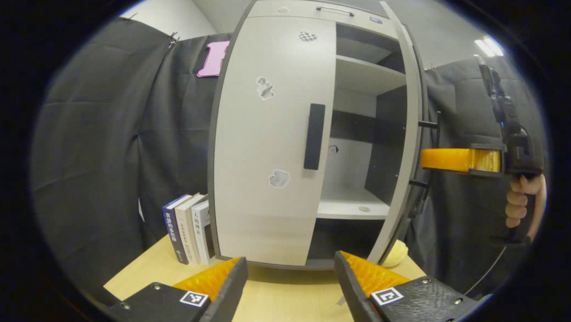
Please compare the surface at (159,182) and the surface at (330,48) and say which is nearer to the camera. The surface at (330,48).
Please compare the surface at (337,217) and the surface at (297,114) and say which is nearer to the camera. The surface at (297,114).
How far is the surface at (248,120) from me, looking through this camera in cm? 38.3 cm.
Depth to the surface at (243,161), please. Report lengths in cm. 39.6 cm.
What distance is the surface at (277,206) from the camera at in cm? 41.2 cm.
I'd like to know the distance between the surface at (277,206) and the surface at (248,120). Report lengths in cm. 24.2 cm.
